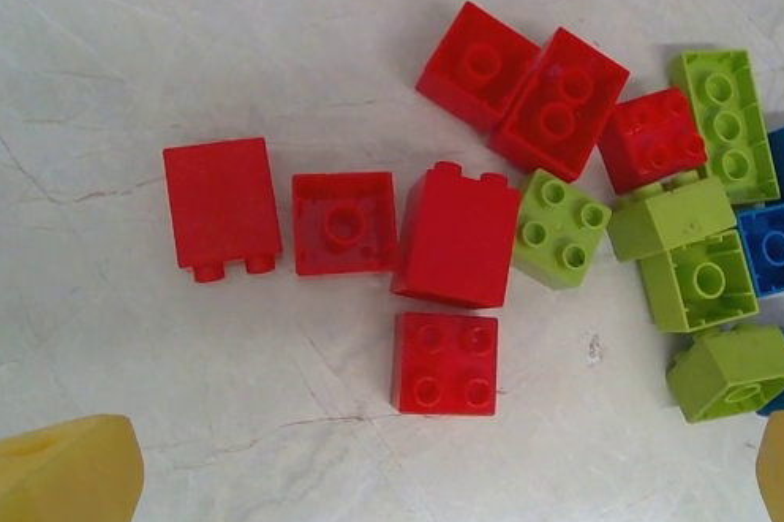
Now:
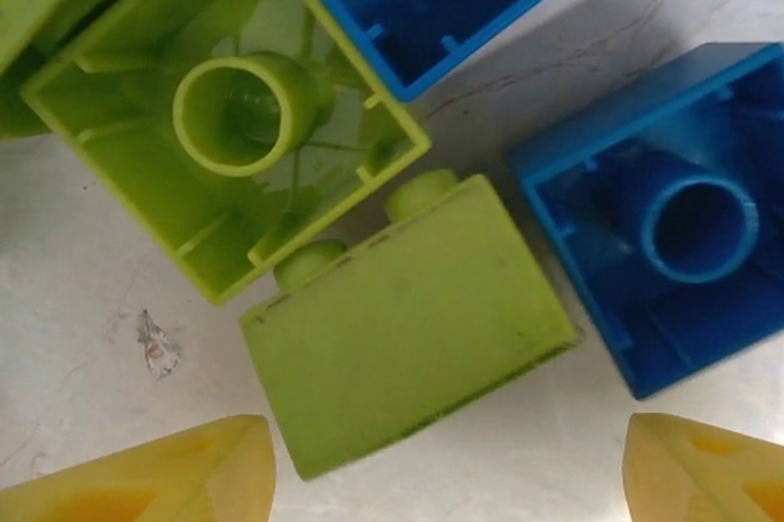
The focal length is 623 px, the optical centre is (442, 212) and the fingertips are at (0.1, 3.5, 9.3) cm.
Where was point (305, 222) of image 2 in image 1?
[717, 319]
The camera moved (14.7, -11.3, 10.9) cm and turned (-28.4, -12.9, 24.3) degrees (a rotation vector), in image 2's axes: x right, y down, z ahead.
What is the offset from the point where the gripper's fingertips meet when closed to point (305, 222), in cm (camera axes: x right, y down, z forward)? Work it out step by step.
In image 1: (717, 319)
Lens distortion: small
With the camera's turn undone = (717, 319) rotated by (28.4, 12.9, -24.3) degrees = (895, -194)
Shift in x = 895 − 305 = 590 px
Pixels from centre = 895 − 442 = 453 px
Depth = (focal length × move right − pixels from centre × move ahead) ÷ shift = (623 × 14.7 − 453 × 10.9) ÷ 590 = (9158.1 − 4937.7) ÷ 590 = 4220.4 ÷ 590 = 7.2 cm
Right of the camera = (x − centre x) × depth ÷ focal length = (305 − 442) × 7.2 ÷ 623 = -1.6 cm
Down from the camera = (y − centre y) × depth ÷ focal length = (222 − 212) × 7.2 ÷ 623 = 0.1 cm
From the fingertips = (right, down, depth) − fingertips = (-1.6, 0.1, 7.2) − (0.1, 3.5, 9.3) = (-1.7, -3.4, -2.1) cm
Would the fingertips close on that exact spot? no
